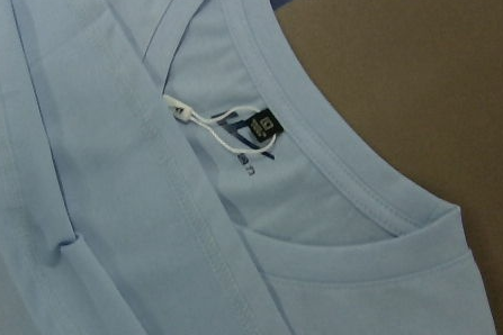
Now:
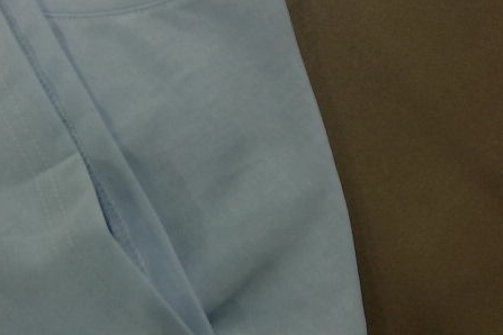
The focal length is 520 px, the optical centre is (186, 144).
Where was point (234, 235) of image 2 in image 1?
out of view
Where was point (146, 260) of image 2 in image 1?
out of view
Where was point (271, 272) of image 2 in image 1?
out of view
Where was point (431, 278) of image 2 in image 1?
out of view
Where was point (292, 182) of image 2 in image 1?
out of view
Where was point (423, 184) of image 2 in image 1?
out of view
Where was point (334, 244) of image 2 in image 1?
out of view
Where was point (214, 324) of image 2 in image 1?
out of view
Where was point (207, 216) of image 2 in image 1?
out of view
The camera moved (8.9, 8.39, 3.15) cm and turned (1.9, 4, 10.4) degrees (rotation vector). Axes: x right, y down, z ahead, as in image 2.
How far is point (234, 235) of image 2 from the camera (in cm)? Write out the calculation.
In image 1: out of view, so can't triangulate
Depth ≈ 17.7 cm
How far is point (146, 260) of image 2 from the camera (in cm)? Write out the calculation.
In image 1: out of view, so can't triangulate
Depth ≈ 18.1 cm
